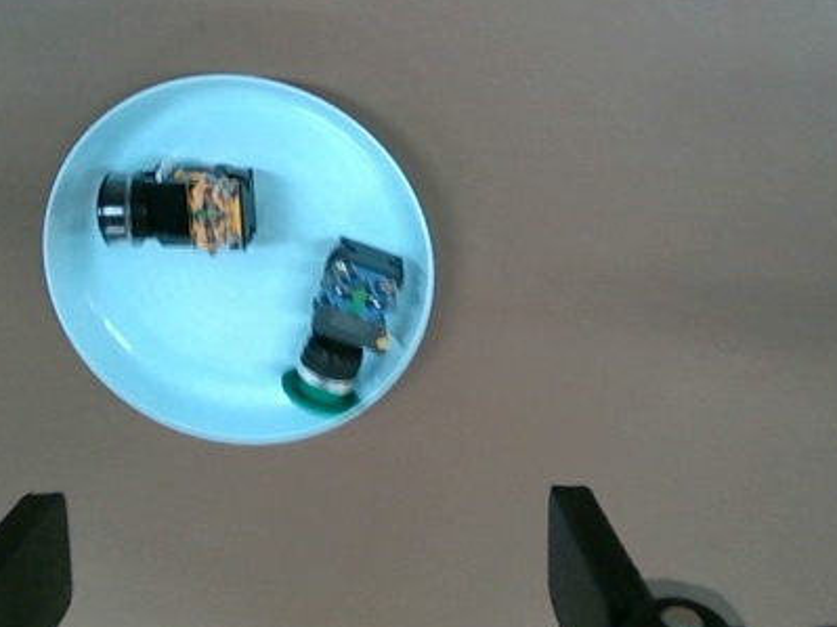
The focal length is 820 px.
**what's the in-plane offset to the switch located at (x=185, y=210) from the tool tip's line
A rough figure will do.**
Left: 7 cm; up: 4 cm

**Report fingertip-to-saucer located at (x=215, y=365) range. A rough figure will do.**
26 cm

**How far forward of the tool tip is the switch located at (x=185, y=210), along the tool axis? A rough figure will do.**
20 cm

